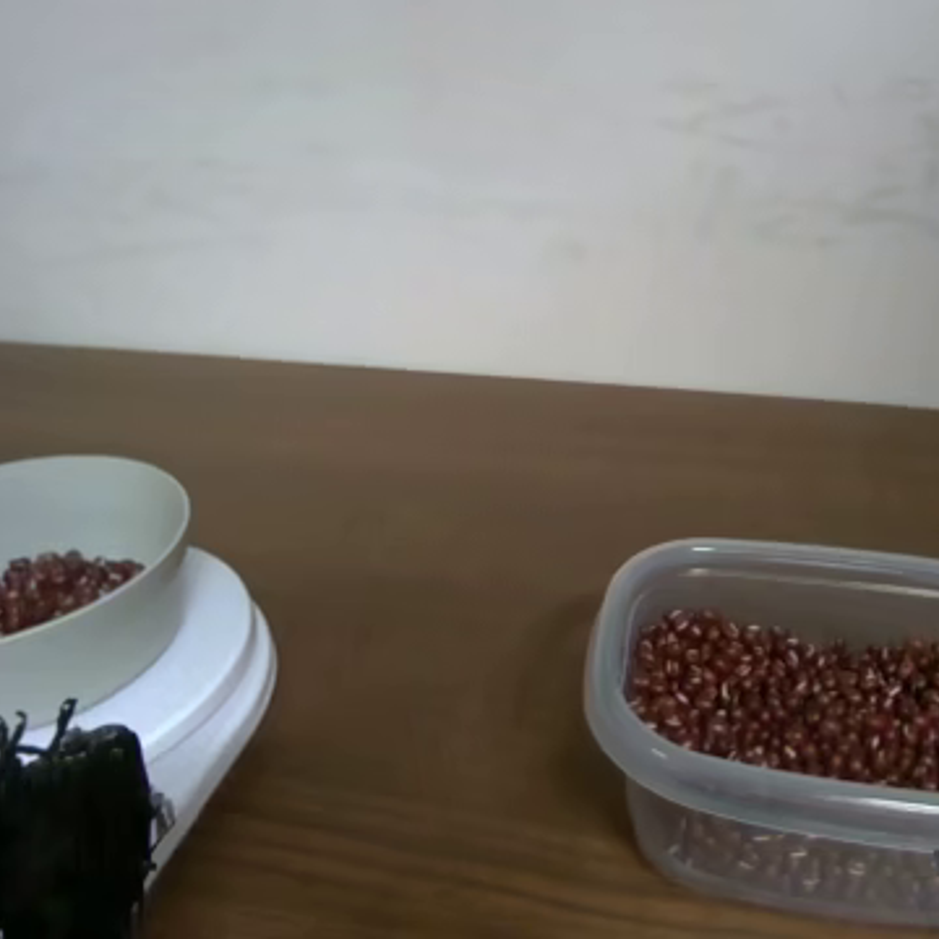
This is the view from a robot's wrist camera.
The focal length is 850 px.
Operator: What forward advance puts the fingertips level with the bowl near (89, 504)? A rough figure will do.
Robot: 23 cm
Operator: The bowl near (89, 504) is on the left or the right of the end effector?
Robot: Left
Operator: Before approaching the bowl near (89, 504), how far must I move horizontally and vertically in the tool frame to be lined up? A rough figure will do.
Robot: Left by 19 cm, down by 8 cm
